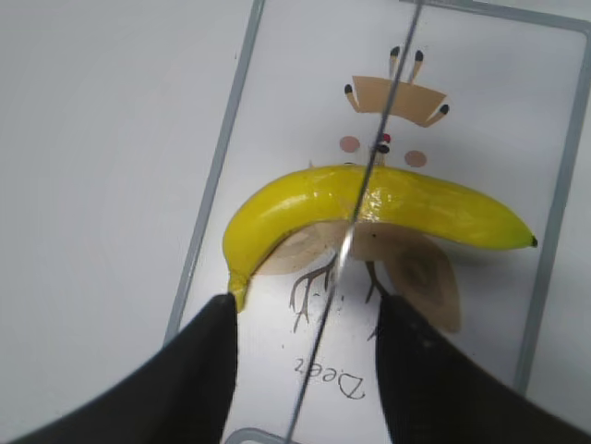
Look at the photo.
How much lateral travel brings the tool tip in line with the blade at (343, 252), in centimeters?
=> 2.6 cm right
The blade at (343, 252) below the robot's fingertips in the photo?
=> No
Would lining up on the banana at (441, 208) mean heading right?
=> Yes
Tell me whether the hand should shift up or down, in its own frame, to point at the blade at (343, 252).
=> Down
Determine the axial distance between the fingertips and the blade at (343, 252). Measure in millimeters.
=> 161 mm
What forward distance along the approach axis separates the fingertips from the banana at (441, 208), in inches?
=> 5.4 in
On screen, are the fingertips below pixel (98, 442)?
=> No
